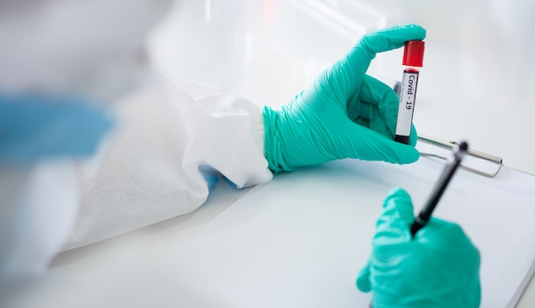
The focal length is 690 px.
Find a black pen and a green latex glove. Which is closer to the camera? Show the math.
Black pen: pixel (439, 187), depth: about 40.8 cm
Green latex glove: pixel (342, 112), depth: about 59.6 cm
Compare the depths: 40.8 < 59.6
Answer: black pen
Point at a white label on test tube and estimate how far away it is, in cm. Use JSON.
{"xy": [407, 104], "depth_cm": 56.4}
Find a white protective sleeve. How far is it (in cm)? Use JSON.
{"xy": [167, 157], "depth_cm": 54.9}
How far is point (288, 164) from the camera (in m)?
0.616
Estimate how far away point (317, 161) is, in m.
0.616
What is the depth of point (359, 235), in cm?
53.7
